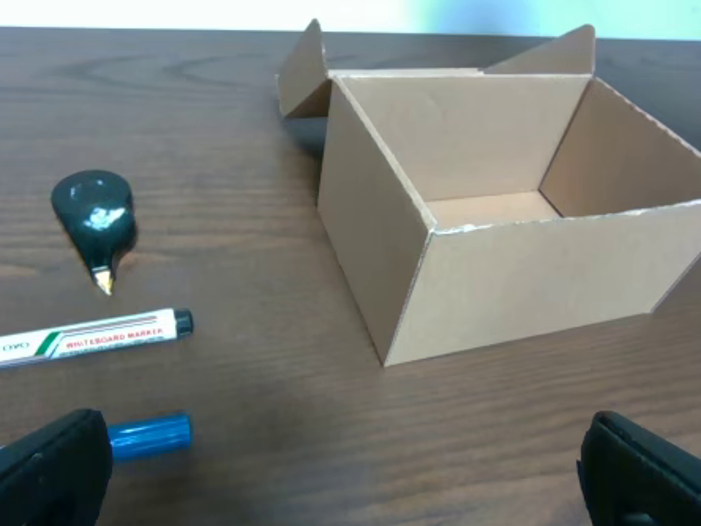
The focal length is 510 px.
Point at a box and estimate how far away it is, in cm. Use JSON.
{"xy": [521, 207], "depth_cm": 39.9}
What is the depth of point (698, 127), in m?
0.553
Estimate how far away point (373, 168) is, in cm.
25.4
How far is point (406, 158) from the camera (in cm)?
35.7
